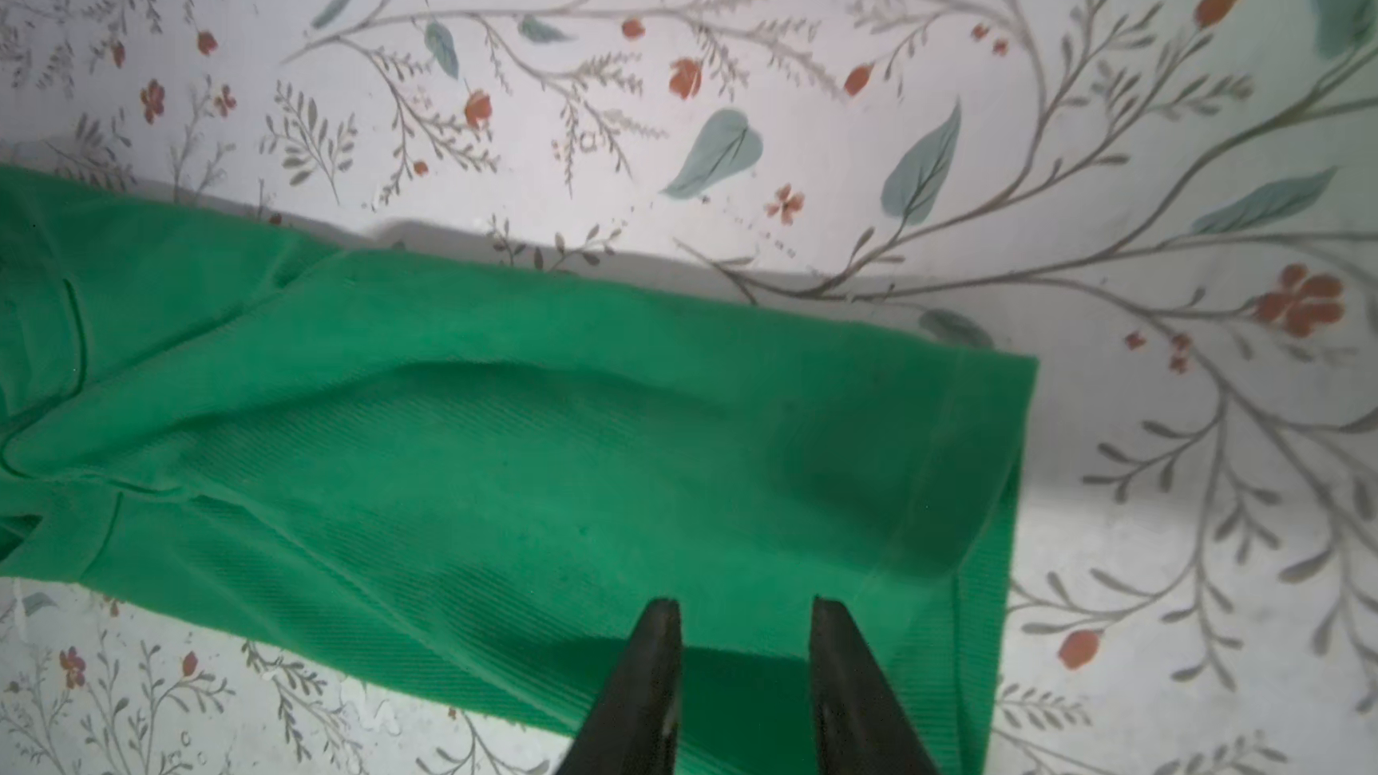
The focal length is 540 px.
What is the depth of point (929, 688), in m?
0.142
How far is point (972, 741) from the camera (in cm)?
14.1
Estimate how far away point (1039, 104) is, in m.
0.138
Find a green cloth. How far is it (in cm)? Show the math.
Pixel: (397, 464)
Endpoints: (441, 702), (520, 271)
Span in the image = √((520 - 441)² + (702 - 271)²) = 438 px
Actual span ≈ 13.9 cm
Distance from the camera = focal length · actual span / span in the image = 540 · 13.9 / 438 = 17.1 cm
